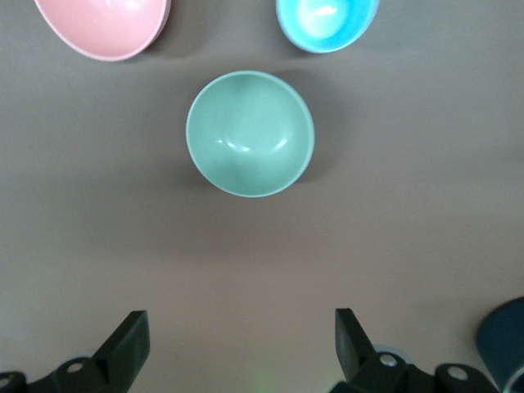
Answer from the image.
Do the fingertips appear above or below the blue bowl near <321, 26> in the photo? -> Below
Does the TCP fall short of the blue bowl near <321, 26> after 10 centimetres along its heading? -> Yes
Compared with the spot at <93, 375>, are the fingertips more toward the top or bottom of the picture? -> Top
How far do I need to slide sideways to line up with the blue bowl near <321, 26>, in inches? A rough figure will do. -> 3 inches to the right
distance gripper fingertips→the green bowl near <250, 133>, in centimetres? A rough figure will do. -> ~25 centimetres
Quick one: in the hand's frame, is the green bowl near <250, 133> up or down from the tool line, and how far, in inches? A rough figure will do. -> 4 inches up
